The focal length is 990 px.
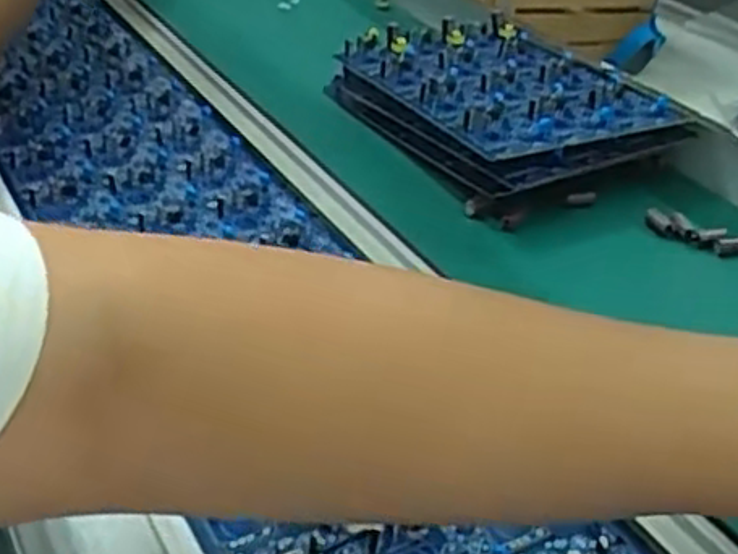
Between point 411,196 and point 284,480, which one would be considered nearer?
point 284,480

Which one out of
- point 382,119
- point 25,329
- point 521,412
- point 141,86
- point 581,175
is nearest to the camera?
point 25,329

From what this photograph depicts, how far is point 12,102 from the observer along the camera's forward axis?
0.648m

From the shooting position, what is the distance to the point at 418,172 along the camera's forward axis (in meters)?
0.573

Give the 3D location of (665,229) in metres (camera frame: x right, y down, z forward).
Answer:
(0.159, -0.025, 0.520)

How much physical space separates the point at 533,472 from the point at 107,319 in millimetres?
121

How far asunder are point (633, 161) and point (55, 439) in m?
0.381

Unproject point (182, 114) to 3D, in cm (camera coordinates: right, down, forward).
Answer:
(-11.9, -10.4, 64.1)

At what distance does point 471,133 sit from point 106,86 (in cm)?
27.8

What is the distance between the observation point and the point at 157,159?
59.9 cm

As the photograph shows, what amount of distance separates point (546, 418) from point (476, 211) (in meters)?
0.276

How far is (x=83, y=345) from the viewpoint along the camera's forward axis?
26.2cm

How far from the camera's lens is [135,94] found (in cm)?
67.0

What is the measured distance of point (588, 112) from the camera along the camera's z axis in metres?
0.548

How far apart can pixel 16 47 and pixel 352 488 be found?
541 millimetres

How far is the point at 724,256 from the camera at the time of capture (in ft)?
1.675

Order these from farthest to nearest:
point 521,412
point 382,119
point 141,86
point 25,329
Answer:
point 141,86, point 382,119, point 521,412, point 25,329

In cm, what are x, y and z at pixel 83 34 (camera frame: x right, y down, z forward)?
(-20.9, -17.8, 74.1)

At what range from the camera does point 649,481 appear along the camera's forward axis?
0.894 feet

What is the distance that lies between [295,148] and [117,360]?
35.1 centimetres

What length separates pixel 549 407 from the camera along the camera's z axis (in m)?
0.270

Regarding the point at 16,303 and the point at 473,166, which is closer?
the point at 16,303
